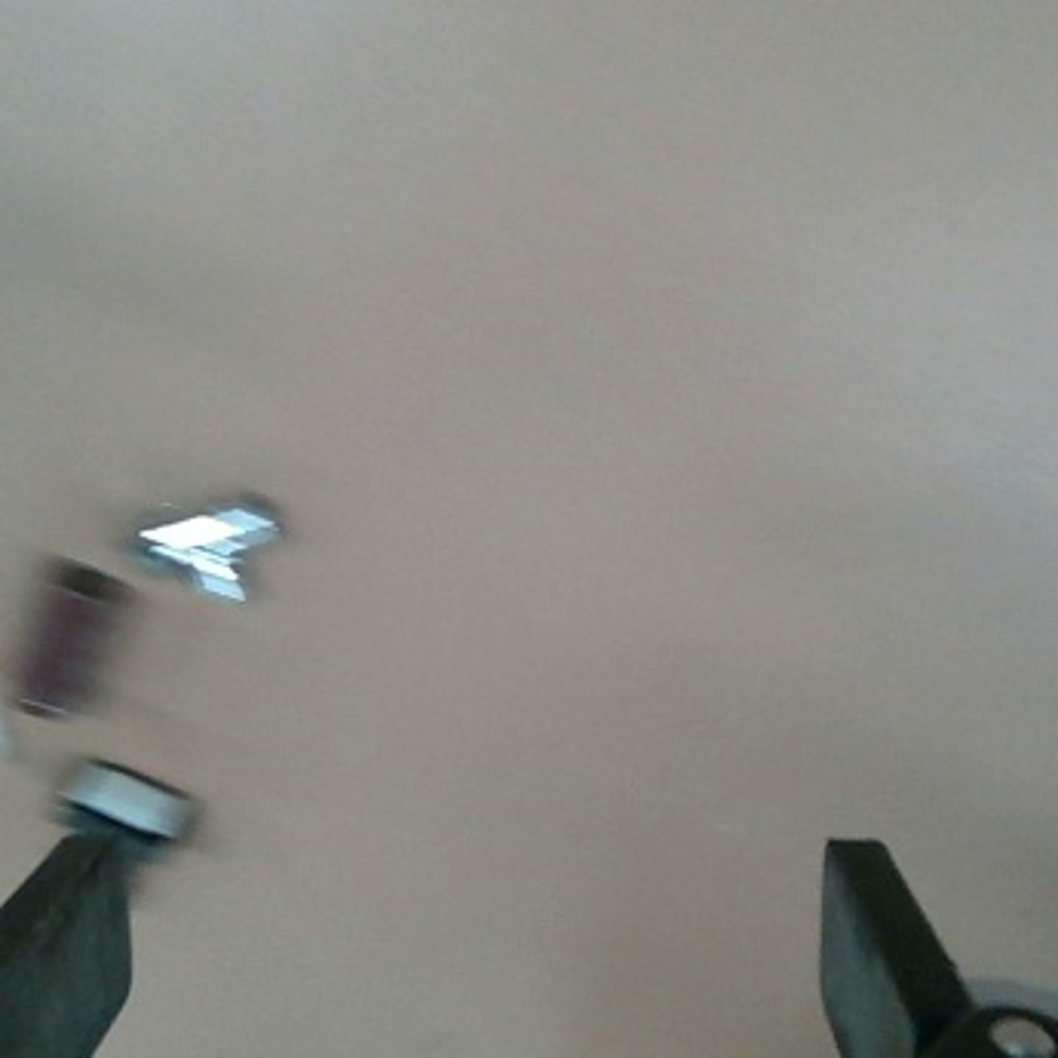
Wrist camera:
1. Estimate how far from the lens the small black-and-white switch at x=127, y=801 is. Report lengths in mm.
515 mm
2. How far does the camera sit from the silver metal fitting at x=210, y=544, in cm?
49 cm
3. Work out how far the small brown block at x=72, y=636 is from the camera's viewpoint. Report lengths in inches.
20 in
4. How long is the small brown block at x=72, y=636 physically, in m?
0.07 m
